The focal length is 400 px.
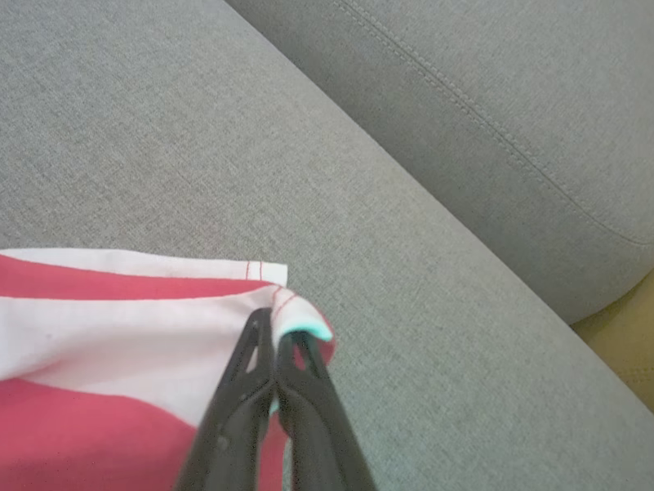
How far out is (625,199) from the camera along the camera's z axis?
1.242ft

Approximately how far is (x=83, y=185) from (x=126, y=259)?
0.148 ft

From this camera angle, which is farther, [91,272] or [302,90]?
[302,90]

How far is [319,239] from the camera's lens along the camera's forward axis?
0.693ft

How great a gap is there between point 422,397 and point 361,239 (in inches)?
3.36

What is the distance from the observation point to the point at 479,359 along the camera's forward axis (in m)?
0.216

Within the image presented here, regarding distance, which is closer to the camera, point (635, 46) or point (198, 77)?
point (198, 77)

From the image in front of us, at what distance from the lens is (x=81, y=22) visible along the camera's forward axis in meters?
0.223

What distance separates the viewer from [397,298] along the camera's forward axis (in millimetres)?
213

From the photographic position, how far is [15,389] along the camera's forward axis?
0.119 meters

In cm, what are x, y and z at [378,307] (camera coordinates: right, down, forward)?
(2.5, 3.1, 20.5)

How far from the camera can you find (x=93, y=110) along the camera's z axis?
19.7cm

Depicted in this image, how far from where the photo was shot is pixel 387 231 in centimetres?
23.3

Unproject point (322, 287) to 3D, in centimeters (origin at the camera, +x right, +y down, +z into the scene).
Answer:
(-0.3, 2.1, 19.8)

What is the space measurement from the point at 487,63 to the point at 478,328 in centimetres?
25.1

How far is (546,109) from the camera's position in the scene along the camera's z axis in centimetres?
37.4

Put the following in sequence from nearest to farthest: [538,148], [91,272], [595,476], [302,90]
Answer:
[91,272] < [595,476] < [302,90] < [538,148]

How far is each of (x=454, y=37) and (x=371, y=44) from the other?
0.228ft

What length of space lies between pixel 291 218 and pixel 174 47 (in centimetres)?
12.8

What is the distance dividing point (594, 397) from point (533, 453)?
6.3 centimetres

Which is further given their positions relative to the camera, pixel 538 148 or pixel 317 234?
pixel 538 148

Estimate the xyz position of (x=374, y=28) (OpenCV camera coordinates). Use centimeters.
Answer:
(3.8, -18.2, 36.6)

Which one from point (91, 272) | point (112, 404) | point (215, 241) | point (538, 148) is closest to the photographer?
point (112, 404)
